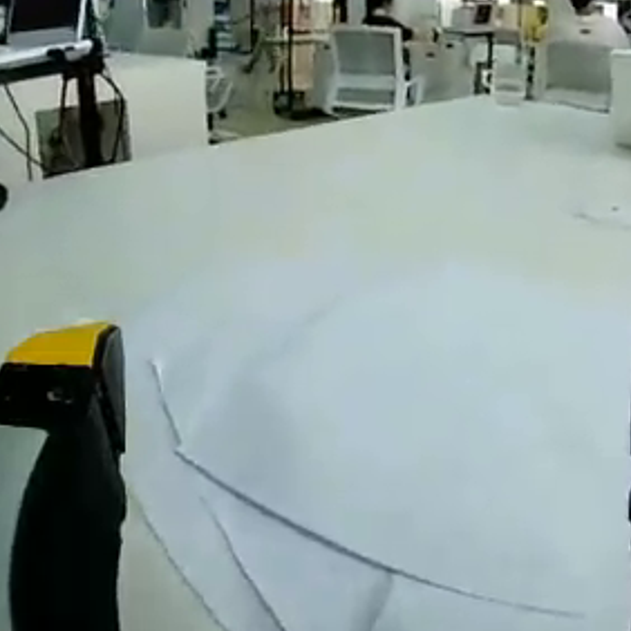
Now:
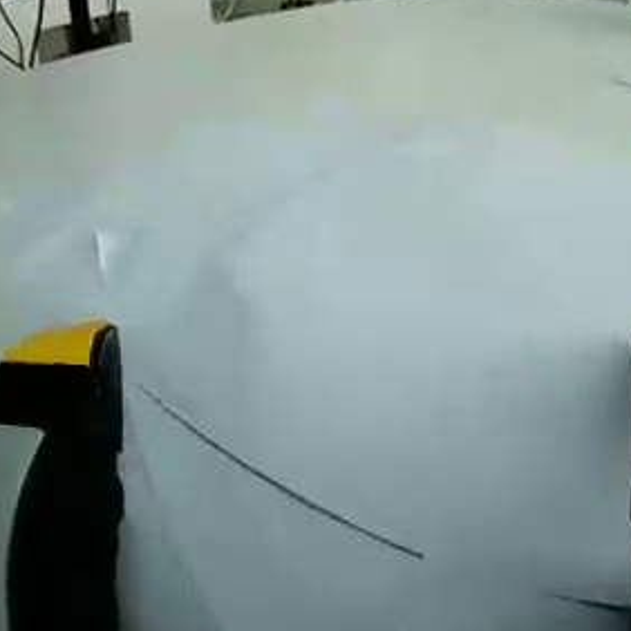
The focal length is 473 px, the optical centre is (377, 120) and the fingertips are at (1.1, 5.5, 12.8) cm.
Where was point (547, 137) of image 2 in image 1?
[510, 279]
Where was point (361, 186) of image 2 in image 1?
[359, 325]
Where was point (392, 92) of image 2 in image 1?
[384, 233]
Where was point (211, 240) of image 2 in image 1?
[230, 371]
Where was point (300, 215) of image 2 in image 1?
[310, 350]
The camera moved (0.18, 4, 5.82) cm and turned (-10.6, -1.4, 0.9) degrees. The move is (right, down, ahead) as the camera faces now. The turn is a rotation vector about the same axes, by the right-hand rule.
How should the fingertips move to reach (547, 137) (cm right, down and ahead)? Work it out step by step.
In image 1: (510, 279)
Lens distortion: too large to triangulate
Depth by eye ≈ 24.1 cm
Right of the camera ≈ 9.0 cm
Down from the camera ≈ 0.9 cm
From the fingertips = (right, down, depth) − fingertips = (9.0, 0.9, 24.1) − (1.1, 5.5, 12.8) = (7.9, -4.6, 11.3) cm
Between the fingers? no
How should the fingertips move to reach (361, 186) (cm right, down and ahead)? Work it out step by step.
In image 1: (359, 325)
Lens distortion: too large to triangulate
Depth by eye ≈ 19.3 cm
Right of the camera = (x − centre x) × depth / focal length = (361 − 377) × 19.3 / 473 = -0.7 cm
Down from the camera = (y − centre y) × depth / focal length = (186 − 120) × 19.3 / 473 = 2.7 cm
From the fingertips = (right, down, depth) − fingertips = (-0.7, 2.7, 19.3) − (1.1, 5.5, 12.8) = (-1.8, -2.8, 6.5) cm
Between the fingers? no
